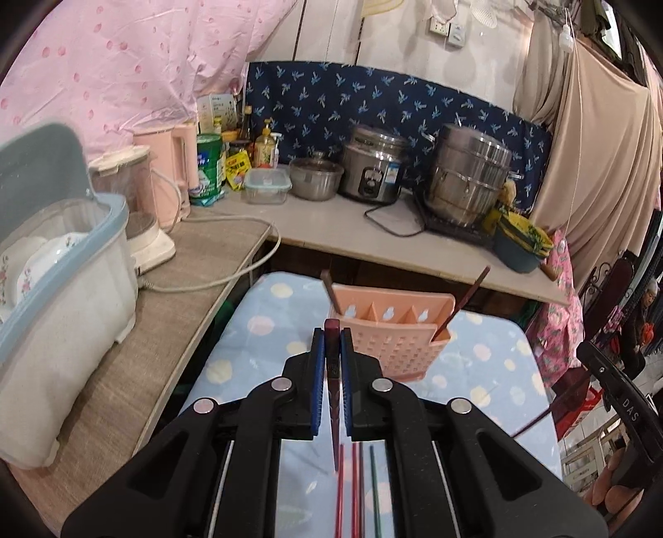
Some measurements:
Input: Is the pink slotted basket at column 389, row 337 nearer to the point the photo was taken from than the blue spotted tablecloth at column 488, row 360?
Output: yes
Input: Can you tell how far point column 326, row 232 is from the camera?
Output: 68.4 centimeters
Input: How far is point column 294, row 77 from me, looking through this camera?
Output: 86.4 centimeters
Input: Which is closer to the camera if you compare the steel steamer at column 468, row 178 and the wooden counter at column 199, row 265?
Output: the wooden counter
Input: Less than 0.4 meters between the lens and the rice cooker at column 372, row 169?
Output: no
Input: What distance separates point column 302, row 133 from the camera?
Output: 104.9 centimeters
